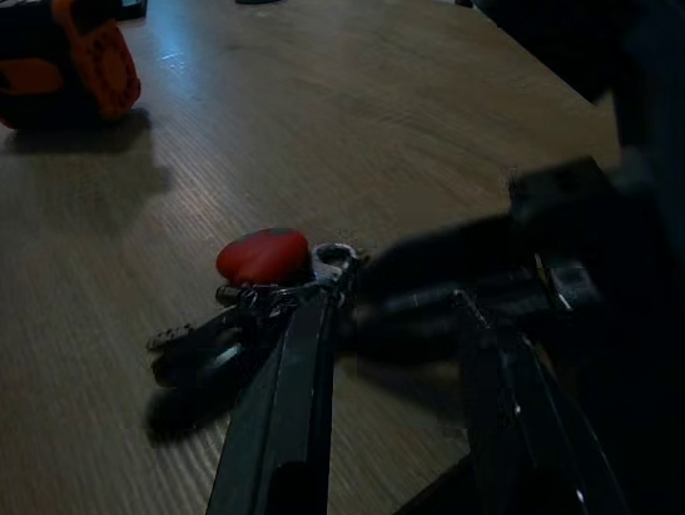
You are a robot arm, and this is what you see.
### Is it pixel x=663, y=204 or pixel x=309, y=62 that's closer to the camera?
pixel x=663, y=204

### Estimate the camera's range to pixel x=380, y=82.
40.2 cm

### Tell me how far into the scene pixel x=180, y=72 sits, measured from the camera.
45.1 cm

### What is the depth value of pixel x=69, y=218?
28.5 cm

